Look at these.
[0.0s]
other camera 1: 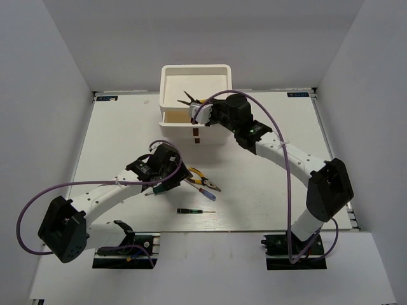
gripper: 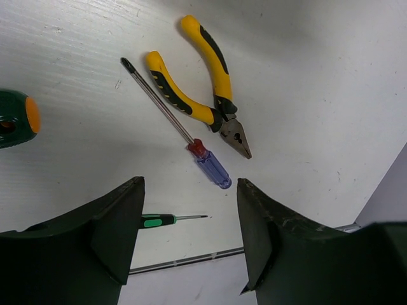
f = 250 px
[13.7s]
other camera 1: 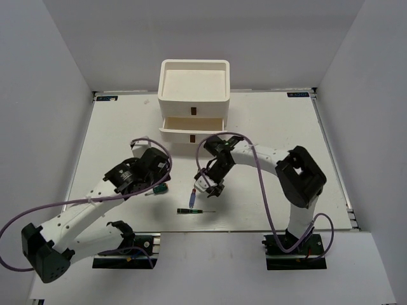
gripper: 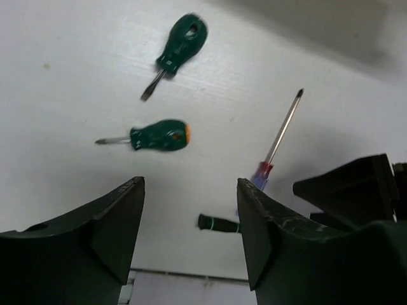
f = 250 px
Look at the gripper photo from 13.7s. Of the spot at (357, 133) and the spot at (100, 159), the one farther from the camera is the spot at (357, 133).
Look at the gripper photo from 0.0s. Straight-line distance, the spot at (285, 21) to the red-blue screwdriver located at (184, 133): 14.4 centimetres.
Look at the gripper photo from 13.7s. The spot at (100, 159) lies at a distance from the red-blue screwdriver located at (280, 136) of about 21.2 centimetres.
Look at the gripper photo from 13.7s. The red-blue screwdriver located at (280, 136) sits 30.8 centimetres from the camera.
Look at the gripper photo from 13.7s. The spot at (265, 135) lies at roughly 30.5 centimetres from the camera.
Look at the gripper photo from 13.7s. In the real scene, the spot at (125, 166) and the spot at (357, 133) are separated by 30.1 centimetres, point to point.
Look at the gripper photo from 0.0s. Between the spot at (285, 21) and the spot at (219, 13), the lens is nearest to the spot at (219, 13).
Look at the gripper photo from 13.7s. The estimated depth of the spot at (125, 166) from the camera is 27.8 centimetres.
